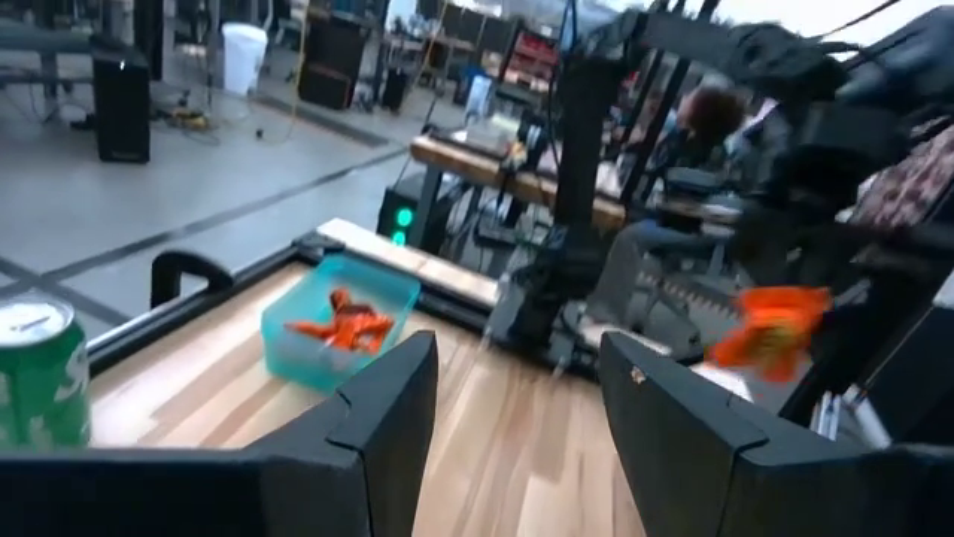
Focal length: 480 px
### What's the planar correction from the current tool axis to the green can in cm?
29 cm to the left; 11 cm down

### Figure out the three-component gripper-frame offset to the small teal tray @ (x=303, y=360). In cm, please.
19 cm to the left; 20 cm down; 33 cm forward

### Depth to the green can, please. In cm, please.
31 cm

